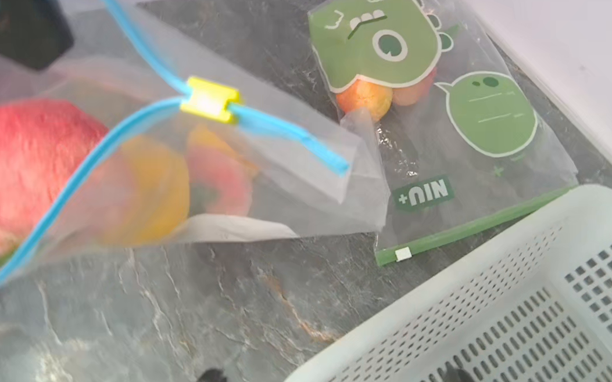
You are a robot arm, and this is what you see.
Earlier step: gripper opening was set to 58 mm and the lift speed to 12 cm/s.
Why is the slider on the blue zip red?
The slider on the blue zip is yellow, not red.

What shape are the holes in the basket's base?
Elongated slots

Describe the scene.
Two clear zip bags holding colourful fruit-like items lie on a grey marbled surface. One has a blue zip with a yellow slider, and the other has green cartoon prints and a green zip. A white perforated basket sits at the lower right.

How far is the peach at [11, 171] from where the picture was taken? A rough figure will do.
It's about 15 cm away.

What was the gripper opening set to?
The gripper opening was set to 58 mm.

